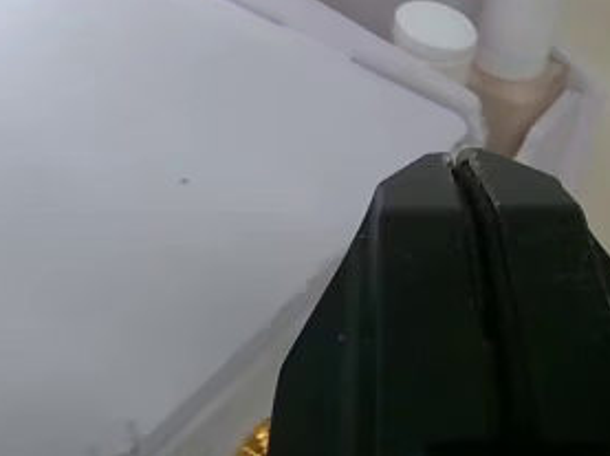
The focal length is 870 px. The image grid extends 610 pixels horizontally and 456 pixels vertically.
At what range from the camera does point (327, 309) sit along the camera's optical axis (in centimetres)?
7.3

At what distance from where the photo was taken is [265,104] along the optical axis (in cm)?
18.2

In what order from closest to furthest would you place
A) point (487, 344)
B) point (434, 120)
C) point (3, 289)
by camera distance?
point (487, 344) < point (3, 289) < point (434, 120)

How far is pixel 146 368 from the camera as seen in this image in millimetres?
133

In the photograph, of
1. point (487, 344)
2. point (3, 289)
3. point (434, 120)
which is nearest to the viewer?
point (487, 344)

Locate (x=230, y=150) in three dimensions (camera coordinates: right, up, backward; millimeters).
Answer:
(-15, 15, -171)

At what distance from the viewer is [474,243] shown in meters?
0.074

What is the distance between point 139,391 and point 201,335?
0.013m

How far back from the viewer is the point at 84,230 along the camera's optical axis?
6.00 inches

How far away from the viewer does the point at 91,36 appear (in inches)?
7.68

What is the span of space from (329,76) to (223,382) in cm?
8.1

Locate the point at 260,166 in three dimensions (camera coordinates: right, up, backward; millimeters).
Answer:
(-8, 12, -168)

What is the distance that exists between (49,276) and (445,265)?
0.295 feet

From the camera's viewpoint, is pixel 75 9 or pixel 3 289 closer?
pixel 3 289

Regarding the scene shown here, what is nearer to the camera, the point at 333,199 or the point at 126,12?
the point at 333,199

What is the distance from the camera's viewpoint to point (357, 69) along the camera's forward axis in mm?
194

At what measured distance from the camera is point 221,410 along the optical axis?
0.455 ft

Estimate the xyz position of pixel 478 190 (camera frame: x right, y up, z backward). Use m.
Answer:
(0.016, 0.004, -0.080)

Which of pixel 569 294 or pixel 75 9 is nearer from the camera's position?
pixel 569 294

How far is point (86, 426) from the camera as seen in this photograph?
12.5 centimetres

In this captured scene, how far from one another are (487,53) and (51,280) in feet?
0.558

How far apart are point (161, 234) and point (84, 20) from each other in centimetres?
7.2
